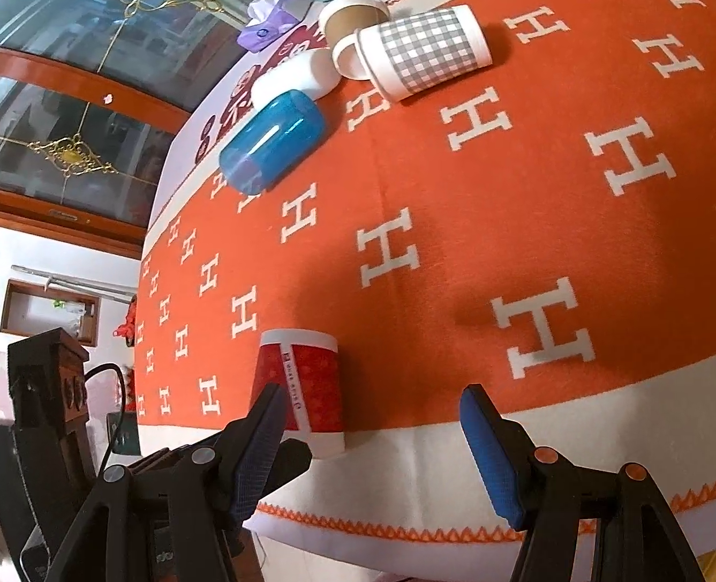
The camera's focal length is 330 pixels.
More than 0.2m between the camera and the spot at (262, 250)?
yep
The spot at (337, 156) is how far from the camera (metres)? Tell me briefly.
Close to 0.288m.
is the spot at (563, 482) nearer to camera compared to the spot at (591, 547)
yep
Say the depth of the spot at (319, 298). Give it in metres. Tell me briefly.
About 0.263m from the camera.
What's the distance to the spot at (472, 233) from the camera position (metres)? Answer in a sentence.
I'd say 0.192m.
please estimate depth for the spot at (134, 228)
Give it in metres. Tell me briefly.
About 1.233m from the camera.
